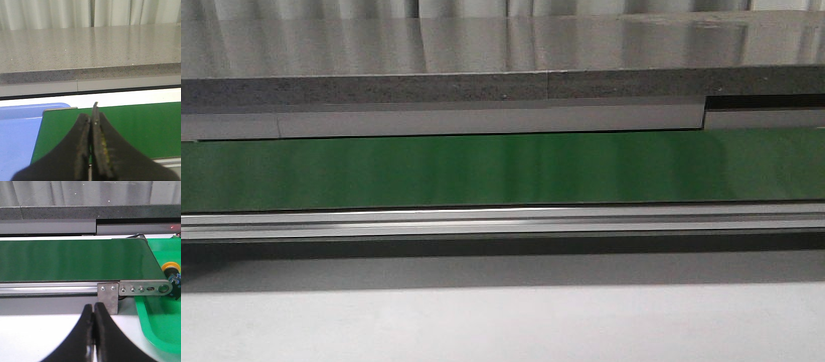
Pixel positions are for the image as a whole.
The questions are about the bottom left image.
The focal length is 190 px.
### From this vantage point, how far off is the green conveyor belt at column 59, row 260, in cm? Digits only.
34.2

### distance camera the surface at column 6, row 290
Give it in cm. Digits only.
29.7

### Say whether the surface at column 54, row 302 is located less than 20 centimeters from the camera that shot this. Answer yes or no.
No.

### please estimate depth for the metal bracket at column 109, row 296
Give it in cm. Digits only.
29.8

### Please verify whether the lens is less than 51 centimeters from the button at column 174, row 278. Answer yes or no.
Yes.

